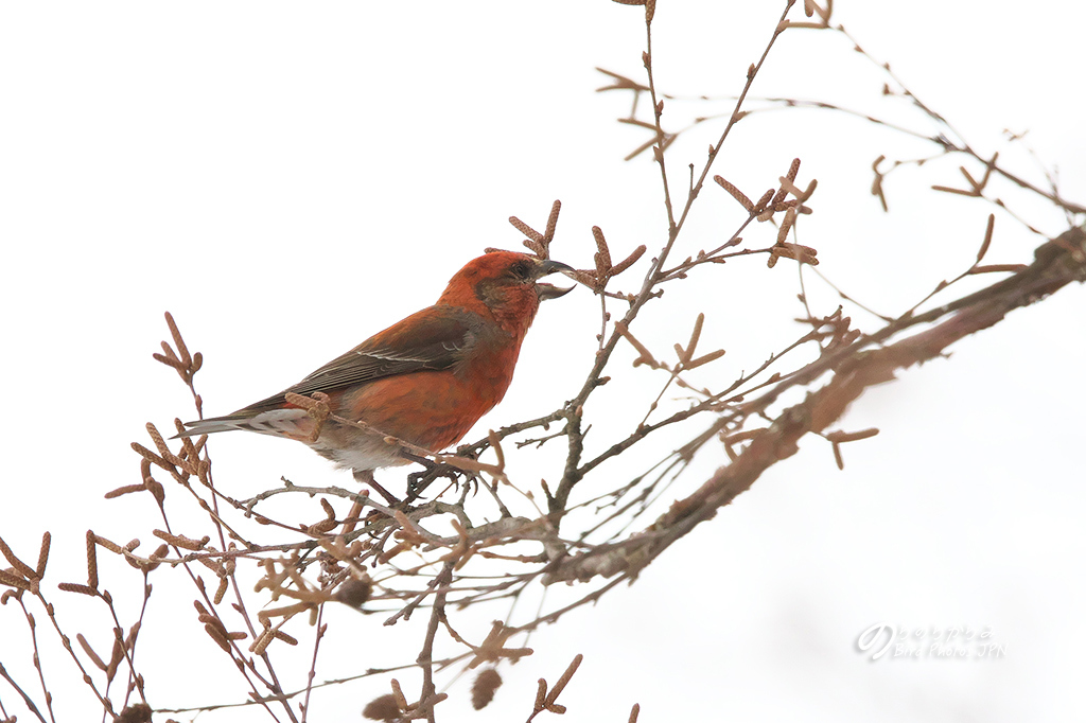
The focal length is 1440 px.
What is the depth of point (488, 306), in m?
0.551
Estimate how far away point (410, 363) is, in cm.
53.5
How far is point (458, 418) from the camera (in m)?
0.527
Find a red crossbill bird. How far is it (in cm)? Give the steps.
Location: (414, 371)
Opposite edges: (186, 434), (571, 270)
Apparent span = sqrt((571 - 186)^2 + (434 - 270)^2) = 418 px
Physical span ≈ 15.5 cm
Distance = focal length * physical span / apparent span = 1440 * 15.5 / 418 = 53.4 cm
